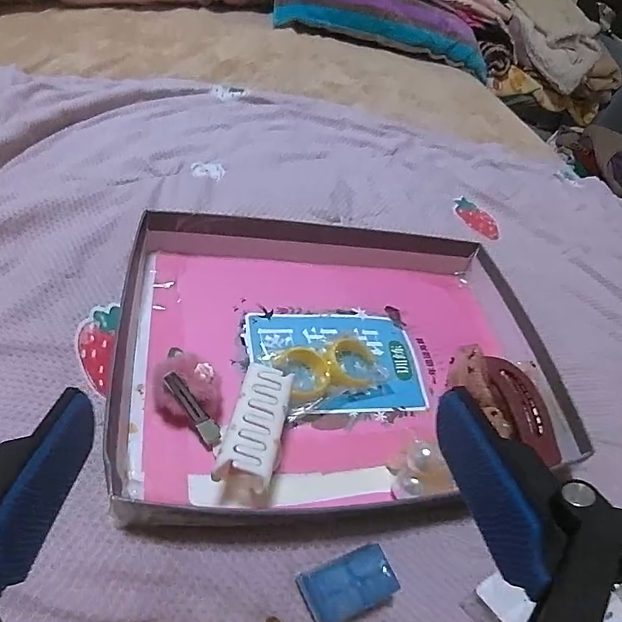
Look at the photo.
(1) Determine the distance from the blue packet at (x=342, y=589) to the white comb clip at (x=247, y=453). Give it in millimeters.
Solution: That's roughly 85 mm.
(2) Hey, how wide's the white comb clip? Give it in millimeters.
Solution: Roughly 27 mm.
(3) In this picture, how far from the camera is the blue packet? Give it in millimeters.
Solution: I'd say 190 mm.
